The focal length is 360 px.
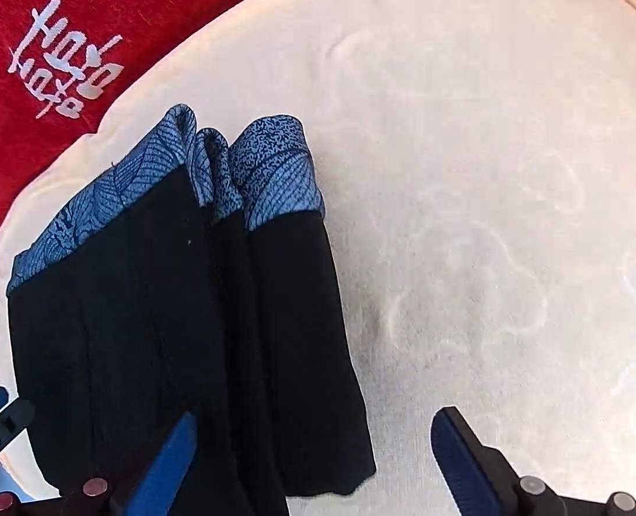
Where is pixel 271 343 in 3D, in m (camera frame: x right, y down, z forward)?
(-0.017, 0.032, 0.131)

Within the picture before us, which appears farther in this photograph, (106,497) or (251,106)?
(251,106)

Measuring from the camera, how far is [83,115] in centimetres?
34.5

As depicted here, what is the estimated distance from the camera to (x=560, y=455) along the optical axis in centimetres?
12.2

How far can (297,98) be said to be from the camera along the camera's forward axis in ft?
0.73

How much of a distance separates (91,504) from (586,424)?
191 millimetres

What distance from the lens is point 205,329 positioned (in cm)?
12.4

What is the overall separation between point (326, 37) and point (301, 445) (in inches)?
9.97

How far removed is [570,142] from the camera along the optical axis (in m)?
0.14

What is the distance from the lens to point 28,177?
1.327ft

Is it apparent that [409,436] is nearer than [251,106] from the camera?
Yes

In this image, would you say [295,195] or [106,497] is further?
[295,195]

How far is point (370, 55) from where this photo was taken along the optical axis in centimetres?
20.6

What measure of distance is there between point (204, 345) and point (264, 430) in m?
0.04

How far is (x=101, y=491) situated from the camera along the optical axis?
5.9cm

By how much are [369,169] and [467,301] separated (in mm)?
85

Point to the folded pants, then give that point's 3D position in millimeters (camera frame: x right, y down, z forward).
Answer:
(146, 329), at (-72, 28, 136)

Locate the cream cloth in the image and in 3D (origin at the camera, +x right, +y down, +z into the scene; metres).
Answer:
(555,211), at (0.112, -0.027, 0.144)

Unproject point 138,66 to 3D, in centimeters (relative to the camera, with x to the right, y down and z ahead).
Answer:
(-17.9, -20.6, 29.9)
